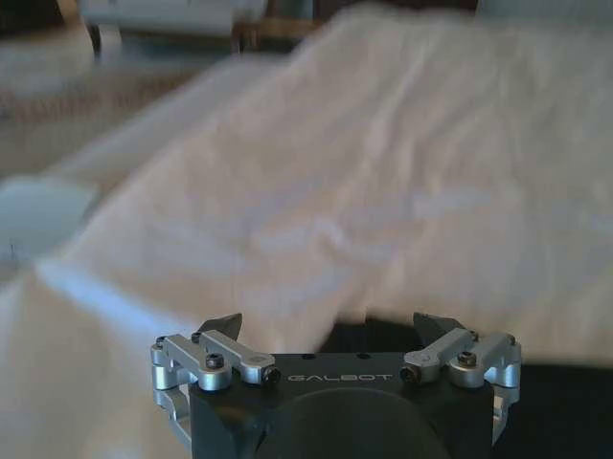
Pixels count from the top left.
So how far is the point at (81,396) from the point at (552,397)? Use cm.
Approx. 31 centimeters

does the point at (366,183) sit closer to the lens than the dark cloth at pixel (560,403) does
No

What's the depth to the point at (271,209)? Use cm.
Approx. 41 centimeters

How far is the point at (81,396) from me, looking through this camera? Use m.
Approx. 0.25 meters

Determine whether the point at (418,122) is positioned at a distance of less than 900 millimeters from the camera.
Yes

